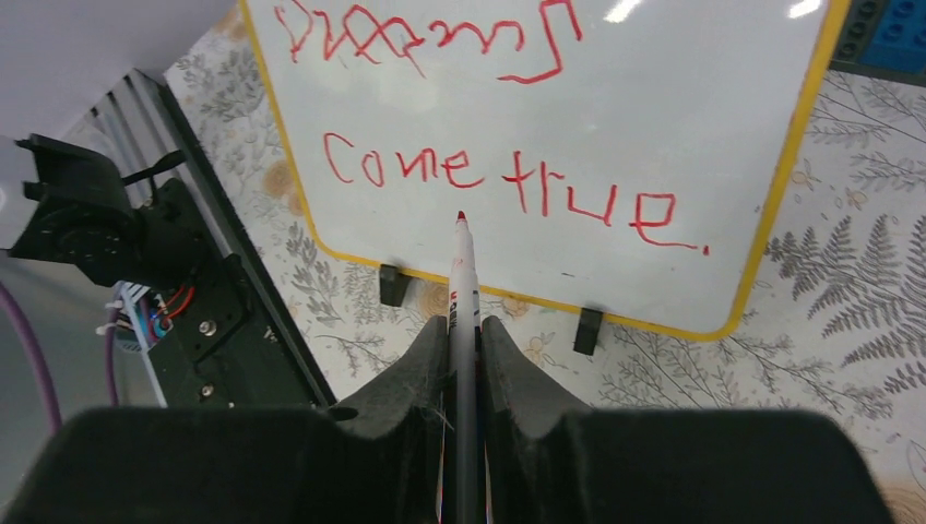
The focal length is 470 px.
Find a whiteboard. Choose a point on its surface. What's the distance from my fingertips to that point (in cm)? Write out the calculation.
Where the fingertips would meet: at (464, 325), depth: about 14.9 cm
Whiteboard: at (593, 120), depth: about 22.7 cm
Ahead = object depth - fingertip depth = 22.7 - 14.9 = 7.8 cm
Right of the fingertips: about 6.2 cm
Down from the fingertips: about -8.9 cm
Distance = sqrt(ahead^2 + right^2 + down^2) = sqrt(7.8^2 + 6.2^2 + (-8.9)^2) = 13.4 cm
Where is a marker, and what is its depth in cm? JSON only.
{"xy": [464, 448], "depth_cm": 10.1}
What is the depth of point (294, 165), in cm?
33.6
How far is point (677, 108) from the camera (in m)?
0.208
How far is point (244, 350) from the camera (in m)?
0.406
